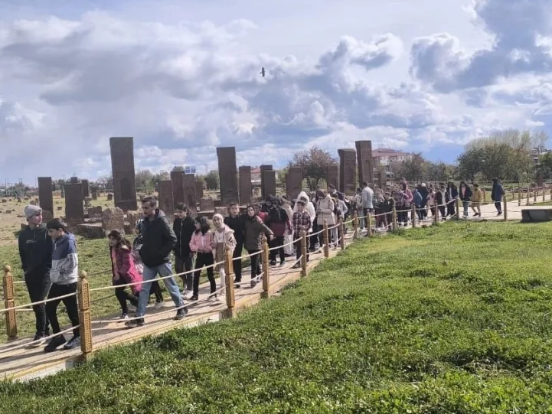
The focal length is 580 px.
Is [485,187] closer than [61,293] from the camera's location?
No

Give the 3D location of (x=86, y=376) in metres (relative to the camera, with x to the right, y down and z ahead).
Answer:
(-1.85, 1.65, 5.59)

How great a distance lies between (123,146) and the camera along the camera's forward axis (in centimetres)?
2193

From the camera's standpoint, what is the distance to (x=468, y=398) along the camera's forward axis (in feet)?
14.7

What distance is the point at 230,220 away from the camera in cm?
1065

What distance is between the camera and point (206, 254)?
887cm

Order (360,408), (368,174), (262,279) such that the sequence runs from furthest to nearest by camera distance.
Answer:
1. (368,174)
2. (262,279)
3. (360,408)

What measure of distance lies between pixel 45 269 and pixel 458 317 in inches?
191

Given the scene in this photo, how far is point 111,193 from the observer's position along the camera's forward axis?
2083 inches

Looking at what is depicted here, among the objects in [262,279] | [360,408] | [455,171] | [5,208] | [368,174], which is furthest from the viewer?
[455,171]

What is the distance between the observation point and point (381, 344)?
5988 mm

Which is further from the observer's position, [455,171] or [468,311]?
[455,171]

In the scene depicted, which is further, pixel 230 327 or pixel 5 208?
pixel 5 208

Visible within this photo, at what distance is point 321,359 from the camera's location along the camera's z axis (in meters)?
5.64

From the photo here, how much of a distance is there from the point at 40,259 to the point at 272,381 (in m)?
3.23

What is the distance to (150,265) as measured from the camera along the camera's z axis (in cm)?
754

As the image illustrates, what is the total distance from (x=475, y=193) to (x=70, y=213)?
1508cm

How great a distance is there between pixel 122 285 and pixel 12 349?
169 centimetres

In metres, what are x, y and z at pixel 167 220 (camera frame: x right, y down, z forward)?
(-1.45, 0.17, 7.67)

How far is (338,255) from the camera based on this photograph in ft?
42.3

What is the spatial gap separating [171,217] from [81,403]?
19.5m

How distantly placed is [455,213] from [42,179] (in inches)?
660

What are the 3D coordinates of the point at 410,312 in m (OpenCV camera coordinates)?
(1.58, 1.25, 7.13)
